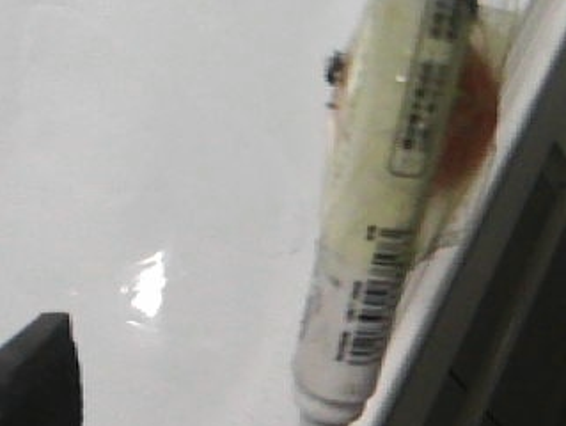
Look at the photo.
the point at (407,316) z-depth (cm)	27.7
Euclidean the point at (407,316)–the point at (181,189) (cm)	8.1
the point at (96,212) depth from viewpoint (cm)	26.4
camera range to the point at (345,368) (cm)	14.3
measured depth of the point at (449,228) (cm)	14.9
